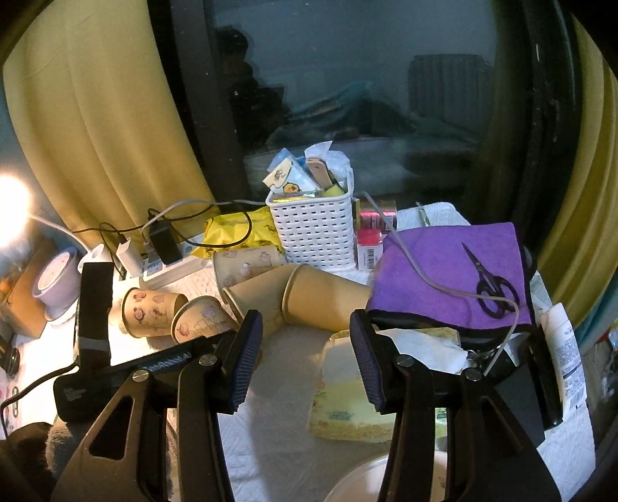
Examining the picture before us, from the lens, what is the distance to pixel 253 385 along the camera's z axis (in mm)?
219

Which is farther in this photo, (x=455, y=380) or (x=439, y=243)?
(x=439, y=243)

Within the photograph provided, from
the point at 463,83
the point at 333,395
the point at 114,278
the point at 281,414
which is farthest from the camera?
the point at 463,83

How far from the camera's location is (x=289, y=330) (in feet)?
0.869

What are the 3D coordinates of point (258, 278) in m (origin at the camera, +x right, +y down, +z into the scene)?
(-0.050, 0.027, 0.249)

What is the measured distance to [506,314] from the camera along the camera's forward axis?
182 mm

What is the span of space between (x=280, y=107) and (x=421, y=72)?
34.2 centimetres

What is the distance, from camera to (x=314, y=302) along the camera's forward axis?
0.227m

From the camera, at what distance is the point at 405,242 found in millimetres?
283

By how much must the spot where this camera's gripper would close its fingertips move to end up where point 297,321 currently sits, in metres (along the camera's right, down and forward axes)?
(-0.010, 0.036, 0.115)

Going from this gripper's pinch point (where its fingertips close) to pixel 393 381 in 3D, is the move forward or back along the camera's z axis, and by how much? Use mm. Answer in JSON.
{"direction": "back", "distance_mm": 60}

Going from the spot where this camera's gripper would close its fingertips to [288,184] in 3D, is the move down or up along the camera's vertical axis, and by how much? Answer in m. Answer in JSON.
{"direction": "up", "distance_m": 0.120}

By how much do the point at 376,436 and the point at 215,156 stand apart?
1.359 feet

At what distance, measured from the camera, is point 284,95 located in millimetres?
350

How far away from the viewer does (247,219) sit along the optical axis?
335 millimetres

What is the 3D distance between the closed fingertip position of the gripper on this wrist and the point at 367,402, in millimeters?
83

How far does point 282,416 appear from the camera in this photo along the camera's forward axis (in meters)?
0.190

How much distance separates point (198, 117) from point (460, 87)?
0.623 meters

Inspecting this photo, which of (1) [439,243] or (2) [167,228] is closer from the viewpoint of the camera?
(1) [439,243]

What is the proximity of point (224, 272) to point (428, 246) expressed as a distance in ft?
0.829

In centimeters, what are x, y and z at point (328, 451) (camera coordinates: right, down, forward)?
(2.0, 17.6, 15.6)

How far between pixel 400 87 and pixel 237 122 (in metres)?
0.346

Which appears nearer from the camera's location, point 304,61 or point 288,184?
point 288,184

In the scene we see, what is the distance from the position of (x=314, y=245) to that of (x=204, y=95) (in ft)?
0.944

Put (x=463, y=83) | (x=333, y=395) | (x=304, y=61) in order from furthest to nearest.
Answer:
(x=463, y=83) → (x=304, y=61) → (x=333, y=395)

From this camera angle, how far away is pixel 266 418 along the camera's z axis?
18.9 centimetres

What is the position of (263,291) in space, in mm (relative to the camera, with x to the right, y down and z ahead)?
(-43, 39, 239)
